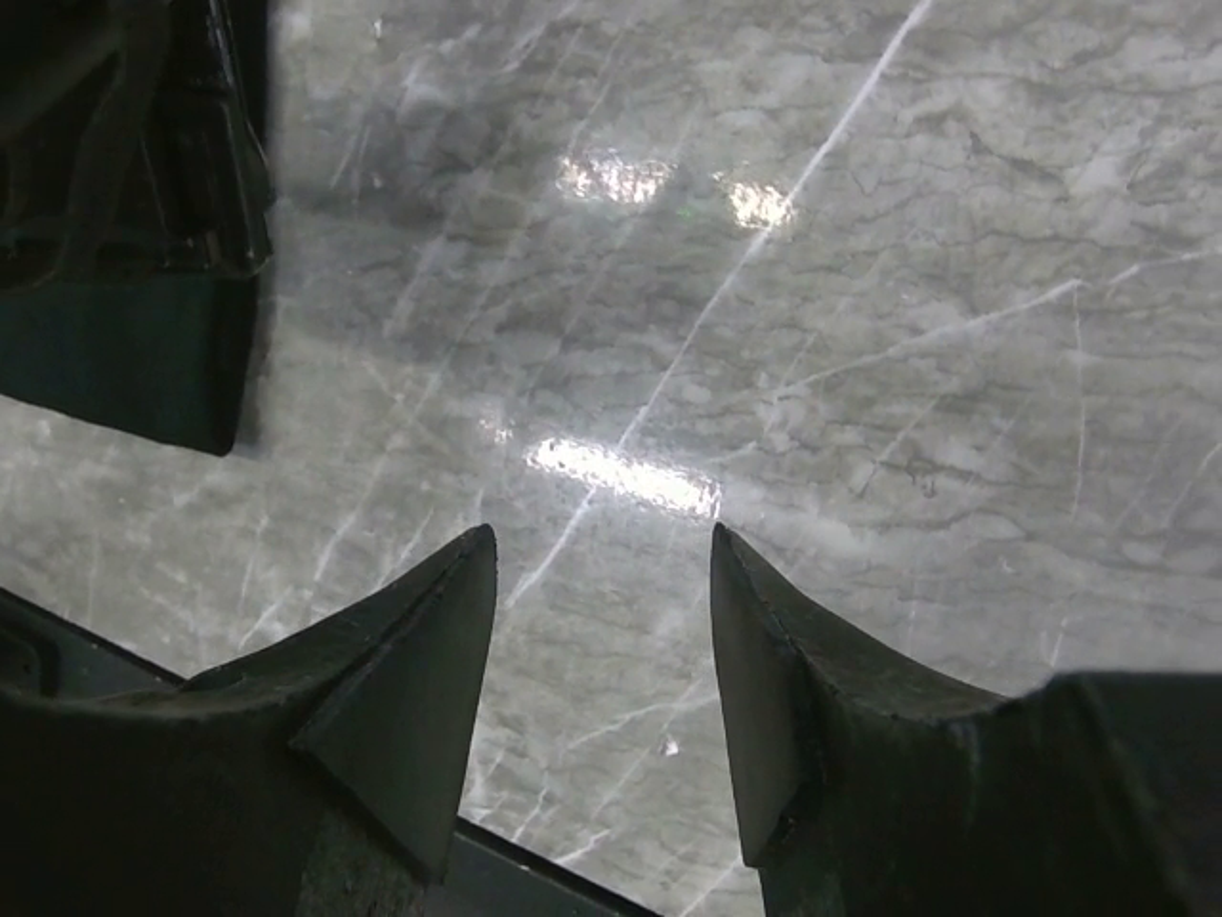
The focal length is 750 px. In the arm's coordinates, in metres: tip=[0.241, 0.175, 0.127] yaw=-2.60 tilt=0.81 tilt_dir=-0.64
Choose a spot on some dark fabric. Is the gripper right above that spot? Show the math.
Dark fabric: pixel (146, 358)
Going straight down, the gripper lands at: (742, 463)
Offset right in the picture: about -0.260 m
Offset up in the picture: about 0.035 m
Picture right, in the arm's axes = (cos(yaw), sin(yaw)) = (cos(-2.60), sin(-2.60)) = (-0.857, -0.516)
Picture up, in the arm's axes = (-sin(yaw), cos(yaw)) = (0.516, -0.857)
Move = offset right * picture right + offset up * picture up = -0.260 * (-0.857, -0.516) + 0.035 * (0.516, -0.857) = (0.241, 0.104) m
New position = tip + move = (0.241, 0.175) + (0.241, 0.104) = (0.482, 0.279) m
Distance to move = sqrt(0.241^2 + 0.104^2) = 0.262 m
Lined up (within 0.02 m)? 0.262 >= 0.02, so no
